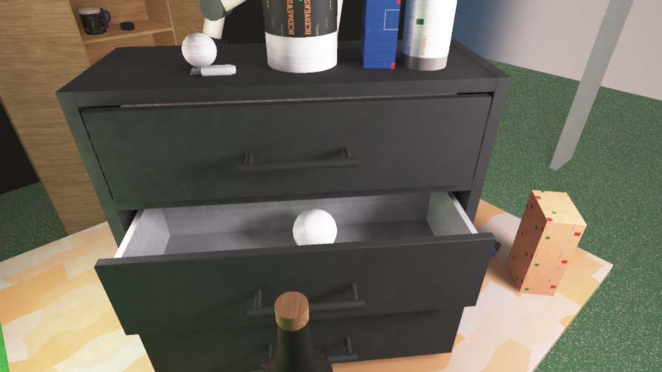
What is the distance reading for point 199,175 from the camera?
0.466 m

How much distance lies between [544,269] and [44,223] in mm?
2598

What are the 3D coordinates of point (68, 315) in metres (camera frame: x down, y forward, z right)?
(0.232, 0.699, -0.470)

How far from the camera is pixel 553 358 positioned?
5.159 feet

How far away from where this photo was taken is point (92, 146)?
446 mm

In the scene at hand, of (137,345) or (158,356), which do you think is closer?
(158,356)

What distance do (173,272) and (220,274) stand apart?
0.167 feet

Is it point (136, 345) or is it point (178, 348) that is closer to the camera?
point (178, 348)

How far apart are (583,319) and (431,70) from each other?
5.784 ft

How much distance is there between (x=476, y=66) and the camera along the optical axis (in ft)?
1.585

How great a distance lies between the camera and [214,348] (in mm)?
552

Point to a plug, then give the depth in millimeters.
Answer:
(214, 70), 448 millimeters

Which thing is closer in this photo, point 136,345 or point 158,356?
point 158,356

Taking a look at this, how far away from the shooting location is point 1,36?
1366 mm

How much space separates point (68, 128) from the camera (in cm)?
157.2

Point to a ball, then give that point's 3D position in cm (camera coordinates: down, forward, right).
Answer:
[314, 228], at (6.1, 56.5, -2.4)

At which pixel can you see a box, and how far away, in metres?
(545, 242), 0.669 metres

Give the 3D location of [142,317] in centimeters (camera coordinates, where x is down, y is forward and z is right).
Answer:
(15.7, 46.9, -22.7)

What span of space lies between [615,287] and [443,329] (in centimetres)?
178.9

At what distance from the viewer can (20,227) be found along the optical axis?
2.251 m
